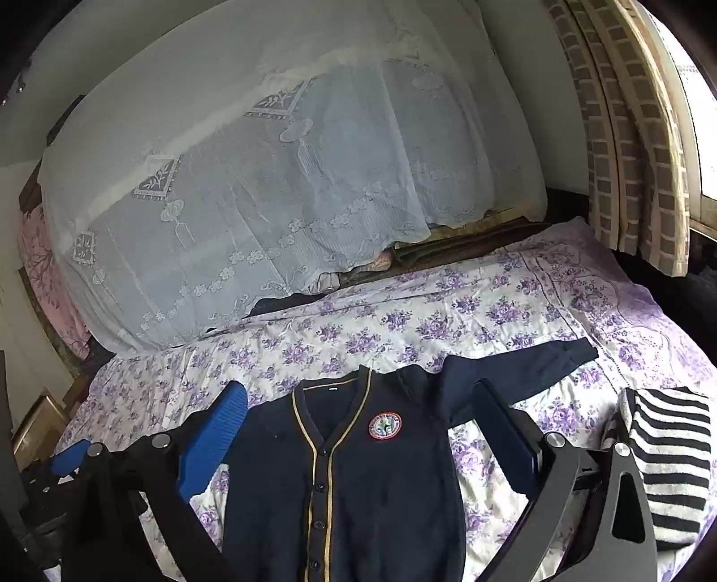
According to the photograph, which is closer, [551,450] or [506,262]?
[551,450]

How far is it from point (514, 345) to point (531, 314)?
4.08 inches

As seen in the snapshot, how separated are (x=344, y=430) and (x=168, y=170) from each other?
2.822ft

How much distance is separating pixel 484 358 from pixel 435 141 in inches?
22.07

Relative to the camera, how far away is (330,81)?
1.847ft

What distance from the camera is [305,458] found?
36.3 centimetres

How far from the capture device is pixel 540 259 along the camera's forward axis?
1.846 feet

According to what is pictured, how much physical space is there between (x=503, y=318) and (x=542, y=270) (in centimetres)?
17.5

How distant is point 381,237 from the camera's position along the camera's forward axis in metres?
0.74

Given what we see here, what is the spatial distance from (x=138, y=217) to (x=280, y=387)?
72.5 cm

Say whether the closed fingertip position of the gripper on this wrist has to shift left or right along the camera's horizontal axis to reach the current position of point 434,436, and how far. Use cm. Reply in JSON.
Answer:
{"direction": "right", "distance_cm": 9.9}

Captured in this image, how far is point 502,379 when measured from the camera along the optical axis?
385 millimetres

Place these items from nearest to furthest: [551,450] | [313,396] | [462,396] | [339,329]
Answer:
1. [551,450]
2. [462,396]
3. [313,396]
4. [339,329]

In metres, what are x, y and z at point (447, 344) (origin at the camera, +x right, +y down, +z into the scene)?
(0.166, 0.077, 0.509)

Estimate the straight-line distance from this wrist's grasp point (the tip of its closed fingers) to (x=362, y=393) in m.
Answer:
0.35

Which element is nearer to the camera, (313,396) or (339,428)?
(339,428)

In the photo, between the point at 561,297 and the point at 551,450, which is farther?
the point at 561,297

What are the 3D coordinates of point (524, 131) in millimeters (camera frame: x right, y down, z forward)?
(507, -537, 617)

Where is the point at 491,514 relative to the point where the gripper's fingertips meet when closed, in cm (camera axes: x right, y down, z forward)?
(14.9, 20.5, 9.1)

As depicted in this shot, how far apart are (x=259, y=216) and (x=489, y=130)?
72.3cm

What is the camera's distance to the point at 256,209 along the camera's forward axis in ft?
2.35

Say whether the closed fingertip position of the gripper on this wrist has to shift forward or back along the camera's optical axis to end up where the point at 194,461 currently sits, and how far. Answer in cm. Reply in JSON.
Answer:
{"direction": "back", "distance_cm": 6.4}

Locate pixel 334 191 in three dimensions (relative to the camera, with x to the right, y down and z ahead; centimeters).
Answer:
(-7.0, -29.8, 68.5)

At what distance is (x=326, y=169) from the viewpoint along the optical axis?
2.173 feet

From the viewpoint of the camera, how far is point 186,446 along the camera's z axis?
66 mm

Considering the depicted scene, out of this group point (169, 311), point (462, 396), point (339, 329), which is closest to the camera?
point (462, 396)

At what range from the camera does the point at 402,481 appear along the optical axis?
0.29 m
